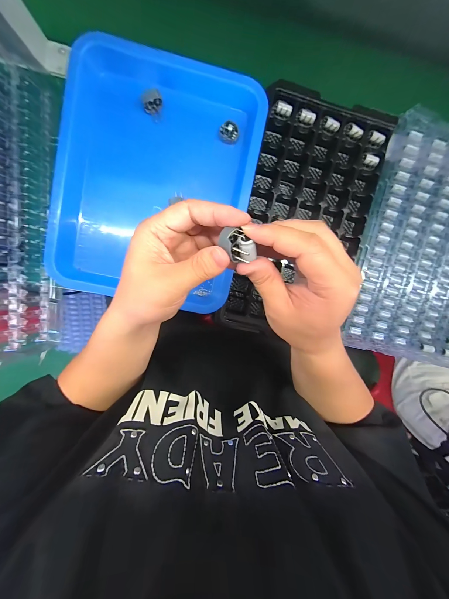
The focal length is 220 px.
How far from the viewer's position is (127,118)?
320mm

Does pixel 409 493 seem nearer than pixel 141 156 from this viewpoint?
Yes

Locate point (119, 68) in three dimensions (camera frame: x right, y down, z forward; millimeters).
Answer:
(-139, -306, 296)

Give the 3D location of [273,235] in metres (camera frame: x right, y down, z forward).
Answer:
(0.034, -0.045, 0.157)

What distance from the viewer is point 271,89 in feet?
1.012

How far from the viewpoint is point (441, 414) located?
0.576 m

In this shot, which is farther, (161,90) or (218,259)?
(161,90)

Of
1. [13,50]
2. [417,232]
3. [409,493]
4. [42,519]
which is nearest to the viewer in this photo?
[42,519]

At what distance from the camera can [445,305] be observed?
38.1 centimetres

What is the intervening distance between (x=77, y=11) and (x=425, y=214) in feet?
3.320

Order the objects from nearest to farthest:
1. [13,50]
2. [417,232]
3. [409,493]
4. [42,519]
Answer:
[42,519] < [409,493] < [13,50] < [417,232]

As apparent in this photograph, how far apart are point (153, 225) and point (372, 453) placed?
13.48 inches

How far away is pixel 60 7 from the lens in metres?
0.587

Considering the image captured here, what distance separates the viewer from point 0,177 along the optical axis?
0.260 metres

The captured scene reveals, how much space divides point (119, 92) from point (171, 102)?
0.070 meters

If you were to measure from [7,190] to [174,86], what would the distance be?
25.6 centimetres

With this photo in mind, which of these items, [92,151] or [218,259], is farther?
[92,151]

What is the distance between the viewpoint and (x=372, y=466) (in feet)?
0.800

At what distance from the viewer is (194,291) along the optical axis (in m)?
0.365

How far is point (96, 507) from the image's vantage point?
0.516ft

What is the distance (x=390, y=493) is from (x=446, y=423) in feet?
1.785

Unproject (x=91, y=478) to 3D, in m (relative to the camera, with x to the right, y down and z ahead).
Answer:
(-0.103, 0.138, 0.173)
